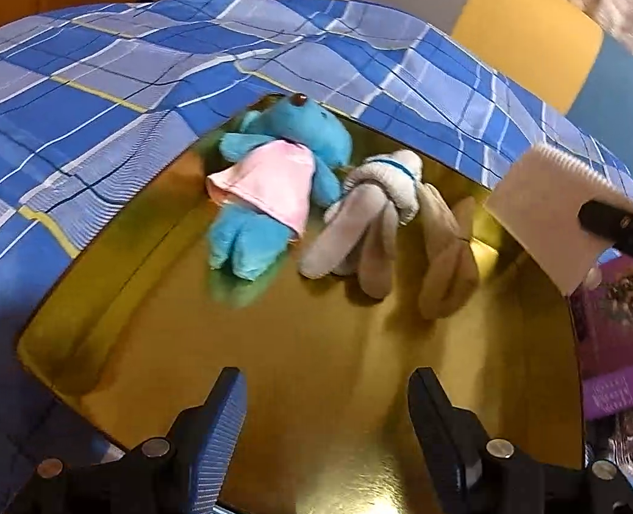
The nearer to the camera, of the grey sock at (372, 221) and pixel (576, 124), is the grey sock at (372, 221).
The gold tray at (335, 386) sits 20 cm from the camera.
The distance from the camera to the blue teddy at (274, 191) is 24 cm.
